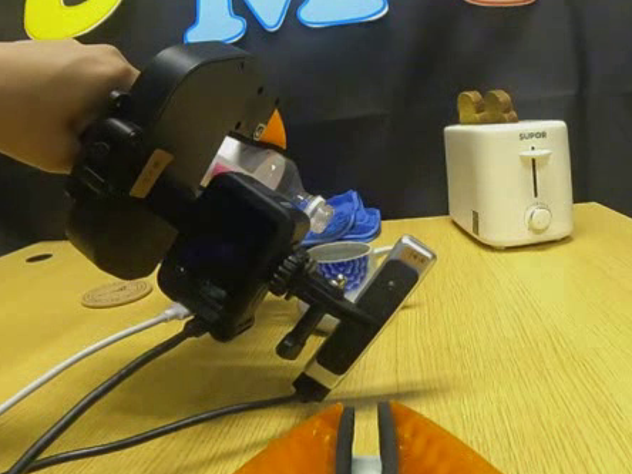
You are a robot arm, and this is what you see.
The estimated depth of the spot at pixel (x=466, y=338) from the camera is 32 centimeters.
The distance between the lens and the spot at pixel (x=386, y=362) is 31 centimeters.
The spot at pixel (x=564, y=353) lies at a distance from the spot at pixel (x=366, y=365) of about 14 centimeters.
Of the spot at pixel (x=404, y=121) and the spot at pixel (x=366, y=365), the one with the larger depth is the spot at pixel (x=404, y=121).
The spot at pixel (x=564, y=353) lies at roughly 27 centimeters from the camera.
